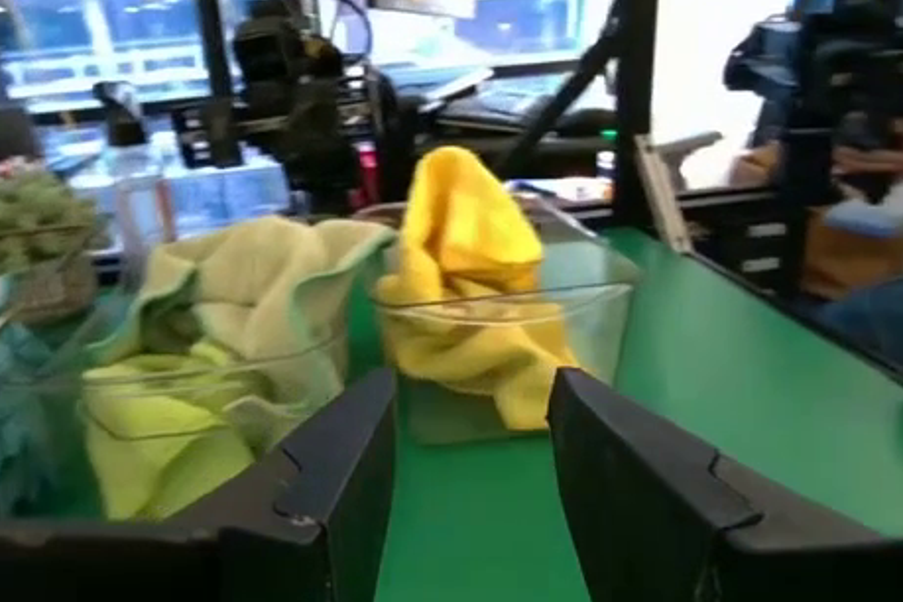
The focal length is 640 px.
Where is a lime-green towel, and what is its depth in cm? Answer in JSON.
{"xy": [176, 421], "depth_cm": 31.1}
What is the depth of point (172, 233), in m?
0.605
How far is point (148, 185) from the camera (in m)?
0.580
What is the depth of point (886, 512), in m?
0.310
